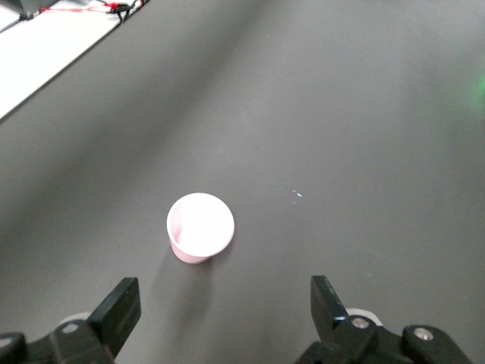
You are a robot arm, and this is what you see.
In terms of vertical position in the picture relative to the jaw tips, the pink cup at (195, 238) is further up.
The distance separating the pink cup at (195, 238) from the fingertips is 24 cm.
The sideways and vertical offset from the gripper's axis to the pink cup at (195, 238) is 6 cm to the left and 3 cm down.
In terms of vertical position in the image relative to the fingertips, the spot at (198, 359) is further down.
